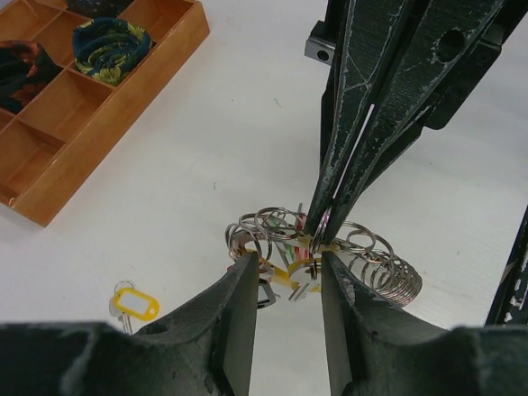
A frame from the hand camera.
### how much left or right till im lined up with the yellow-tagged key at column 136, row 303
Answer in millimeters.
left by 151 mm

### How far to go forward till I'm level with the yellow-tagged key at column 136, row 303? Answer in millimeters.
around 71 mm

